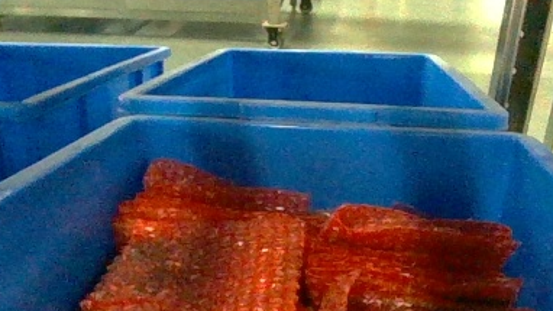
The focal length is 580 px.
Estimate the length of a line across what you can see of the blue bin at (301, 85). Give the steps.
True size ~ 34.5 cm
Edge pixels: (154, 80), (481, 93)
Apparent size = sqrt((481 - 154)**2 + (93 - 80)**2) = 327 px
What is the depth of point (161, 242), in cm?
42.2
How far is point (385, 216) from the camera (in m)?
0.412
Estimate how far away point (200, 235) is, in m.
0.422
